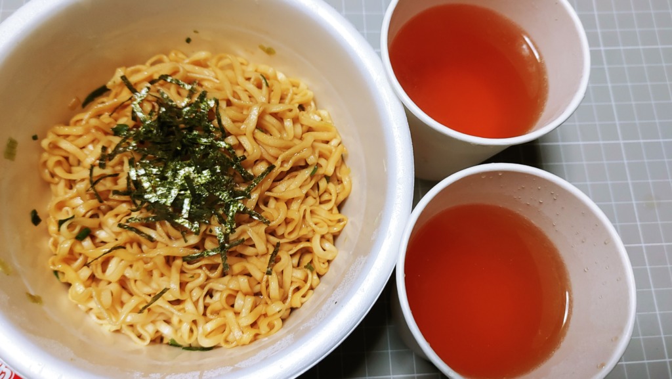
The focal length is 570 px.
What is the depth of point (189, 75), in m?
0.212
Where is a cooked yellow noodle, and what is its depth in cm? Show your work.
Pixel: (161, 261)
Opposite edges: (61, 280), (340, 142)
Apparent size = sqrt((340 - 61)**2 + (280 - 142)**2) = 311 px
Real size ~ 11.0 cm
Depth = focal length * real size / apparent size = 570 * 11.0 / 311 = 20.2 cm
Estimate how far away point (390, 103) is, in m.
0.182
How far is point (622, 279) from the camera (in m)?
0.174
